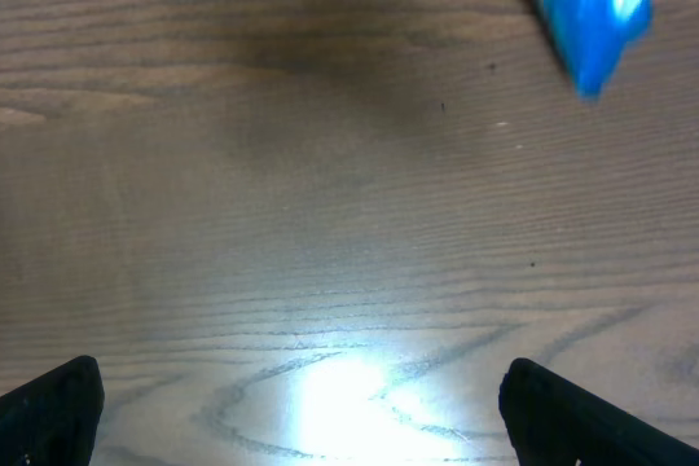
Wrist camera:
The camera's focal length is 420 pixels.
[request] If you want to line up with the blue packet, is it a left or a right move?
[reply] right
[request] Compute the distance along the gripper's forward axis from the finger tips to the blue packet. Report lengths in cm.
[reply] 19.6
